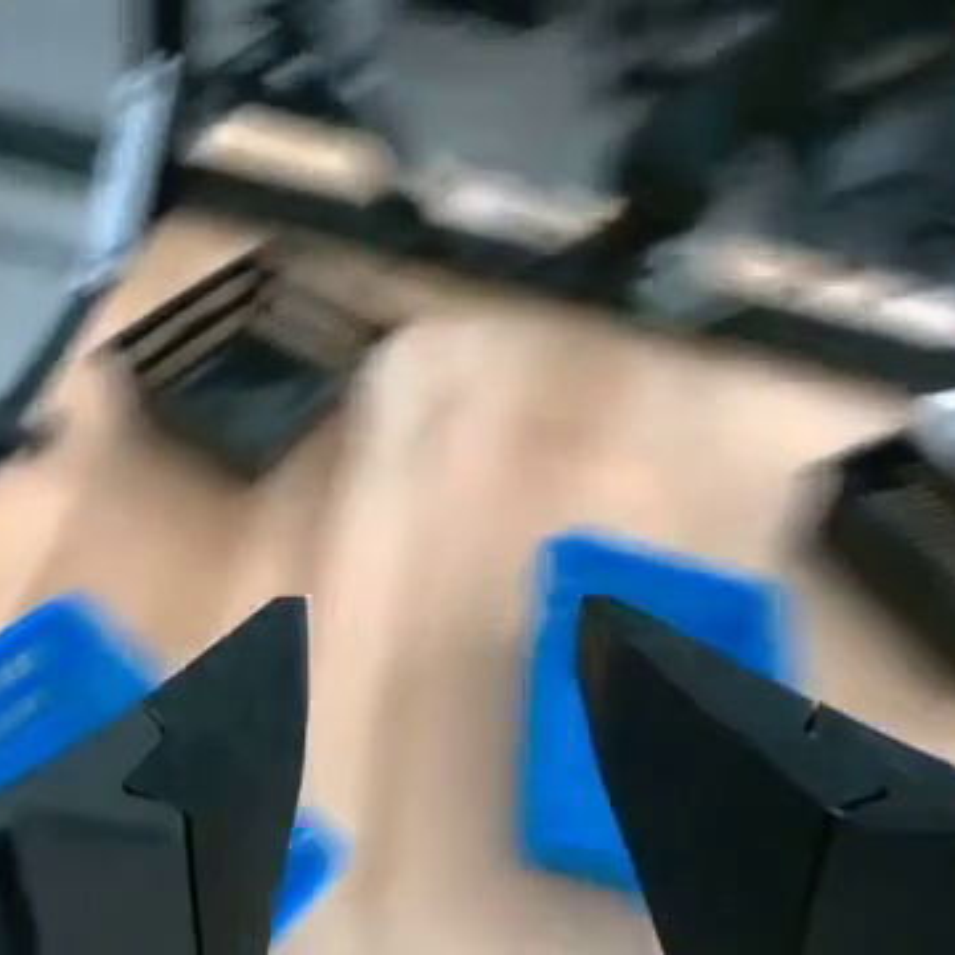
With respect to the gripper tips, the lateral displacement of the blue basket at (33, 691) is 14.5cm left.
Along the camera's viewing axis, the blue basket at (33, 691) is 35.1cm out.
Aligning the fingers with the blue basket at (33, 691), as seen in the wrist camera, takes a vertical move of 14.8cm down.
